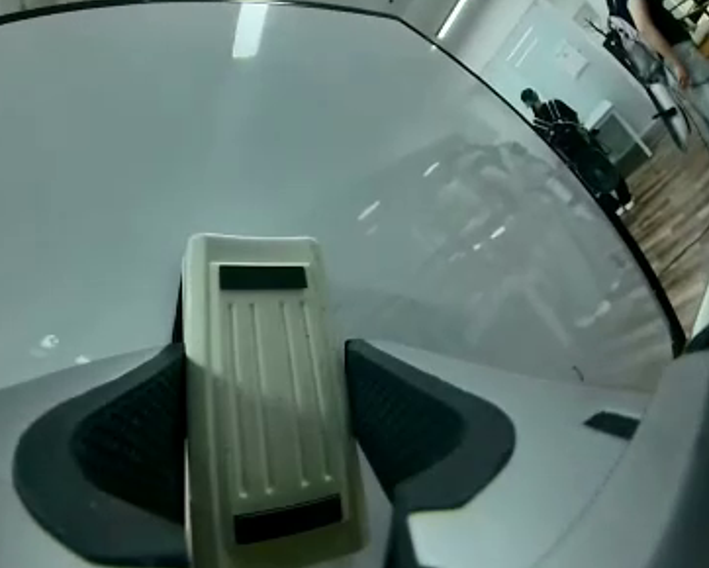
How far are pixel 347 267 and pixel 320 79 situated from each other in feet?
0.68

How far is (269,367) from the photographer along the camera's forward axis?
0.305 ft

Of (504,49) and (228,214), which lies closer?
(228,214)

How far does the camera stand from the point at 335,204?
0.19 metres

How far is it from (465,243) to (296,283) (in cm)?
18.6

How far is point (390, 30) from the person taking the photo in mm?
441

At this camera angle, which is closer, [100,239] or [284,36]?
[100,239]

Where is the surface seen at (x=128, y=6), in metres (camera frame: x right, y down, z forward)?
(-0.223, -0.290, 0.157)

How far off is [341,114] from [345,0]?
368.2 cm

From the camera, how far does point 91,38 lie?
12.4cm

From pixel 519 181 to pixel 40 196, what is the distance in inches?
18.90

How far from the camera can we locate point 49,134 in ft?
0.31

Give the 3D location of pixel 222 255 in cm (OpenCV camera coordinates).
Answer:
(-4.3, -0.8, 9.1)

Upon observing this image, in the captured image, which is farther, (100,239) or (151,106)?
(151,106)

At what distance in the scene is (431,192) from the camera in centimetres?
25.3

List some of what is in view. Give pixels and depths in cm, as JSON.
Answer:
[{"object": "whiteboard", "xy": [18, 220], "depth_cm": 7.8}, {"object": "eraser", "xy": [261, 400], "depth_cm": 9.0}]

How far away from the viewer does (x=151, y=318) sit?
0.377ft

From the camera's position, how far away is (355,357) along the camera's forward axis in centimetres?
9.6
